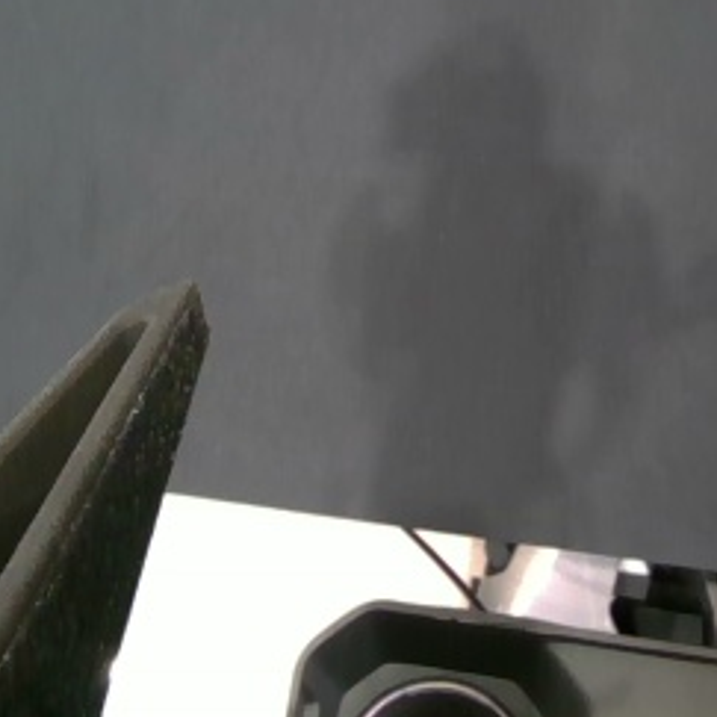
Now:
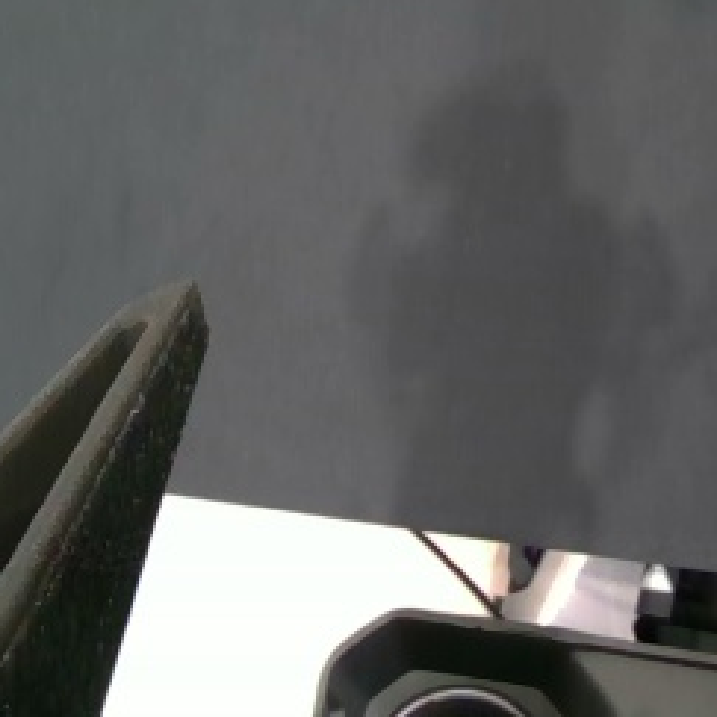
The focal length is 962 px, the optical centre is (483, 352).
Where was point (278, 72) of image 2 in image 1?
[250, 62]
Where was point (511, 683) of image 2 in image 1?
[487, 675]
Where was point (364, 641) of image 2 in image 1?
[339, 634]
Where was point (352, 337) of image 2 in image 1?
[326, 332]
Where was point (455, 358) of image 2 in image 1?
[431, 353]
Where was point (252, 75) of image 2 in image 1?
[223, 65]
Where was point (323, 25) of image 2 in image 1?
[296, 14]
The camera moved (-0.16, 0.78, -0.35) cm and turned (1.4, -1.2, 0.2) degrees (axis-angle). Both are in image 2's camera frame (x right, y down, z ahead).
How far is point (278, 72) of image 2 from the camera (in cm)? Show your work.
Same point in image 1: (250, 62)
Lens distortion: small
Corrected for the turn = (250, 62) rotated by (-1.4, 1.2, -0.2) degrees = (272, 90)
Disparity in y = 90 - 72 = 18 px
Pixels from centre = 90 - 352 = -262 px
Depth = (focal length × move down - pixels from centre × move ahead) / disparity = (962 × 0.78 - (-262) × (-0.35)) / 18 = (750.36 - 91.7) / 18 = 658.66 / 18 = 36.6 cm
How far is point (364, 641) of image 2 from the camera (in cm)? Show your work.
Same point in image 1: (339, 634)
Lens distortion: small
Corrected for the turn = (339, 634) rotated by (-1.4, 1.2, -0.2) degrees = (360, 659)
Disparity in y = 659 - 641 = 18 px
Pixels from centre = 659 - 352 = 307 px
Depth = (focal length × move down - pixels from centre × move ahead) / disparity = (962 × 0.78 - 307 × (-0.35)) / 18 = (750.36 - (-107.45)) / 18 = 857.81 / 18 = 47.7 cm
